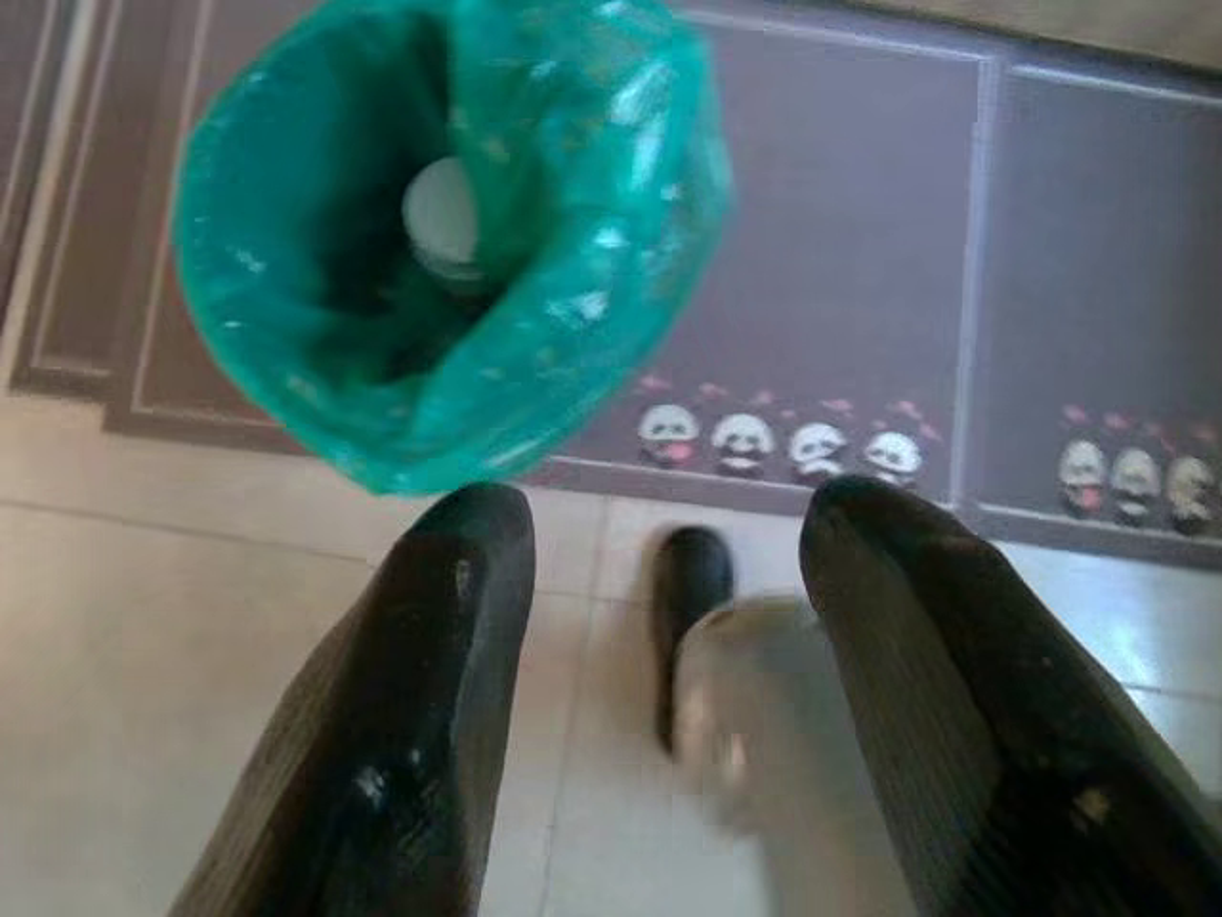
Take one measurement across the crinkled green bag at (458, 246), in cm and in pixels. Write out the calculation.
Actual size ≈ 27.7 cm
Opposite edges: (176, 246), (713, 246)
Apparent size = 713 - 176 = 537 px
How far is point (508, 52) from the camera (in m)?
0.378
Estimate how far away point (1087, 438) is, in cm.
66.8
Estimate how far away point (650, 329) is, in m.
0.421
